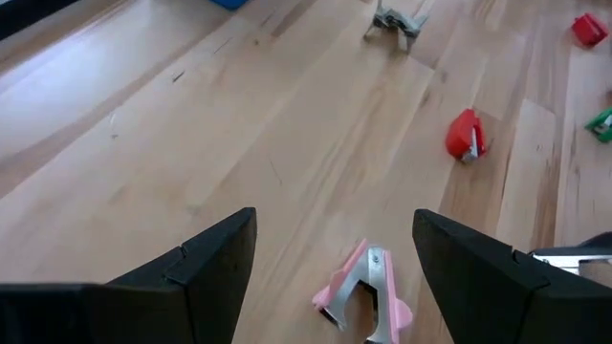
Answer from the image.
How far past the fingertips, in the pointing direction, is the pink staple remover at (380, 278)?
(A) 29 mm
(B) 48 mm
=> (B)
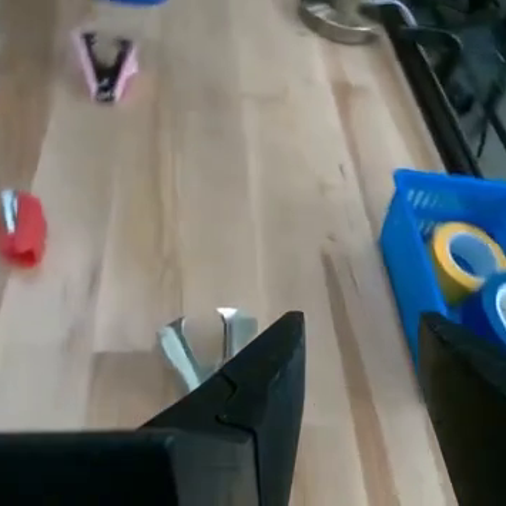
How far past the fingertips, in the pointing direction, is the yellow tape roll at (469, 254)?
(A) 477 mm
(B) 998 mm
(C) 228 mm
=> (C)
